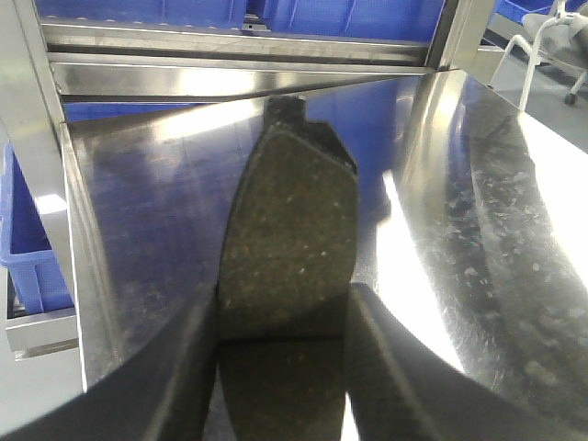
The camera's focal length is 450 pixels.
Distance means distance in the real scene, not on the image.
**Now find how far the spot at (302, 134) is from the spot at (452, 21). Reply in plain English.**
Best guess: 0.693 meters.

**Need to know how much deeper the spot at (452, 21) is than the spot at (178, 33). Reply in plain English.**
0.112 meters farther.

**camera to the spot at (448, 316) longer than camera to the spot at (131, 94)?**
No.

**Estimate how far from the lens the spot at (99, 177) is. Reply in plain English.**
Looks like 0.480 meters.

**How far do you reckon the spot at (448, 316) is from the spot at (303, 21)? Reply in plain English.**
~0.508 meters

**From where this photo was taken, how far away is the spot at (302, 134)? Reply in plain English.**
0.106 meters or so.

